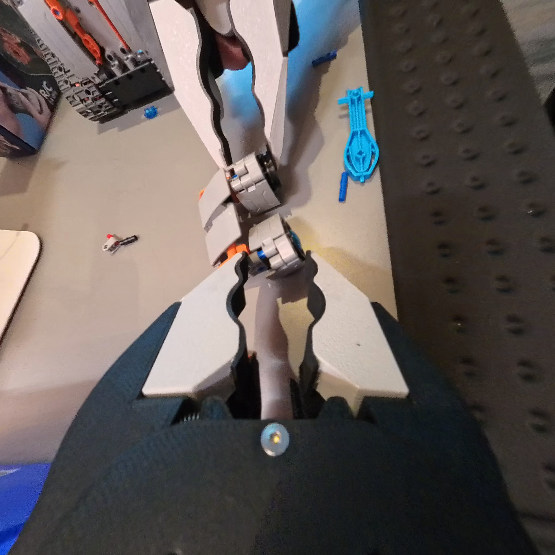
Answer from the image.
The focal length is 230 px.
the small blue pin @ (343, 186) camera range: 18.2 cm
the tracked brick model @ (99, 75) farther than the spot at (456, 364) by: 11.9 cm
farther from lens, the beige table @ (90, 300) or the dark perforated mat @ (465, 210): The beige table
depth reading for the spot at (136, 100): 28.5 cm
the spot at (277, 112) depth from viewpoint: 15.7 cm
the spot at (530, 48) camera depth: 101.6 cm
